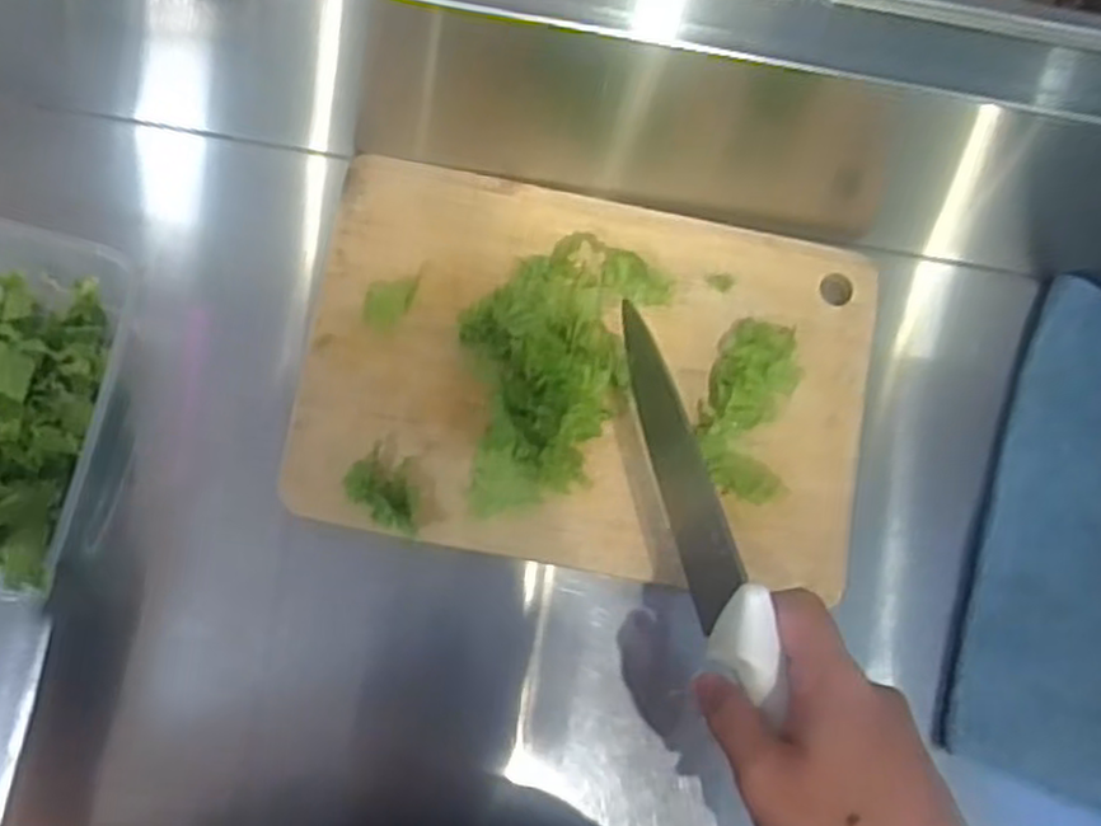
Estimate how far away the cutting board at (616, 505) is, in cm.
49.0
